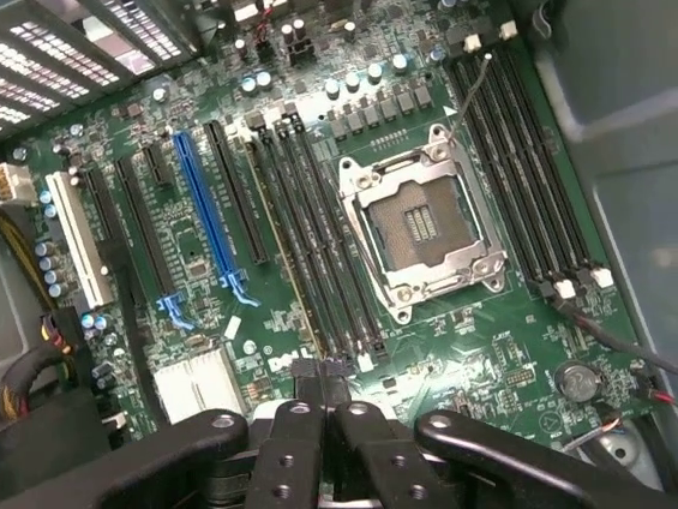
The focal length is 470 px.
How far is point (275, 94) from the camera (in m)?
0.287
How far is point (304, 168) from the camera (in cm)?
28.4
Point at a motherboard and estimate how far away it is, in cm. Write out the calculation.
Pixel: (298, 190)
Edges: (86, 338), (566, 157)
Apparent size = sqrt((566 - 86)^2 + (338 - 157)^2) = 513 px
Physical size: about 30.4 cm
Distance from the camera = focal length * physical size / apparent size = 470 * 30.4 / 513 = 27.9 cm
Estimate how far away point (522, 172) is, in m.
0.270
